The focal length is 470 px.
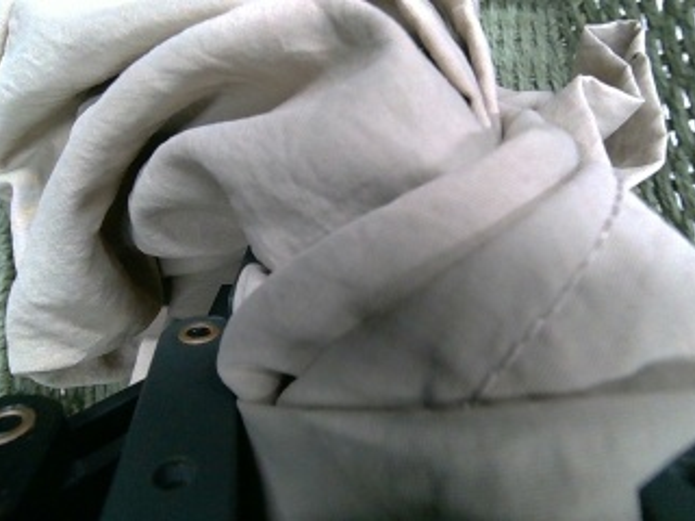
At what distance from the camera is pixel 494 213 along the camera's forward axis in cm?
6.9

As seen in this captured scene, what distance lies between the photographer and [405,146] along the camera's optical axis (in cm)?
7.4

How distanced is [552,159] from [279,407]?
0.184 feet

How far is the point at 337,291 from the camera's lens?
6.9 centimetres

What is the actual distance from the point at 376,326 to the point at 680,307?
0.137 ft

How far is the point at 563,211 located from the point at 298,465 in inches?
2.02

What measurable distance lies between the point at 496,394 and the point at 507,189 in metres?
0.029

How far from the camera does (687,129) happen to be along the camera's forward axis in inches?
7.19

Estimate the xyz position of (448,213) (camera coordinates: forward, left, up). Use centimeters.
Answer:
(6.8, -1.4, 0.7)

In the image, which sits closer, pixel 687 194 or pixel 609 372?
pixel 609 372

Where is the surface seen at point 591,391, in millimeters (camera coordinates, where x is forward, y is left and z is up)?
(61, -31, -17)

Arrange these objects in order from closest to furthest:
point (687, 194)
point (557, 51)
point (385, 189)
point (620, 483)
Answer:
point (620, 483)
point (385, 189)
point (687, 194)
point (557, 51)

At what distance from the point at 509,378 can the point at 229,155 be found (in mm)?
56

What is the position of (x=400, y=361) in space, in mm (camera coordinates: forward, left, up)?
(66, -7, -14)

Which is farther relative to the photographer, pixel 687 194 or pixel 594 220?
pixel 687 194

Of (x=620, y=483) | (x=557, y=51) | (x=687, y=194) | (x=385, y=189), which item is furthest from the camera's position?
(x=557, y=51)

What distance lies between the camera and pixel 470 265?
67mm

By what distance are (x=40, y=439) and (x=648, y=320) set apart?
0.083 metres

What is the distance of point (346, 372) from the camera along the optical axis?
0.222 feet

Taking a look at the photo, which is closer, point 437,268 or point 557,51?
point 437,268

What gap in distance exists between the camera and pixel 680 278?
0.067 m

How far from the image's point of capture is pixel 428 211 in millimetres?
68

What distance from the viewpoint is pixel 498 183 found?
0.070m
